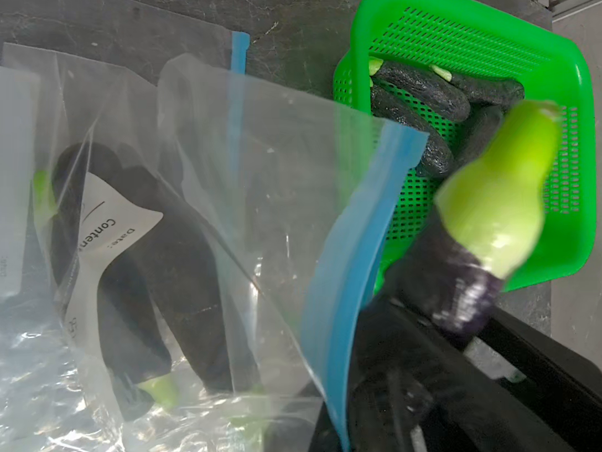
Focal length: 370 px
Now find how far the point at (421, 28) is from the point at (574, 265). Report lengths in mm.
331 mm
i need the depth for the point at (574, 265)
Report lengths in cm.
42.3 cm
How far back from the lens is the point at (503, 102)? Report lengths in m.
0.433 m
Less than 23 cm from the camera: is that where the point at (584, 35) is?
no
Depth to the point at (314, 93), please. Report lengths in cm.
35.9 cm
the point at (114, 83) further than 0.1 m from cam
yes
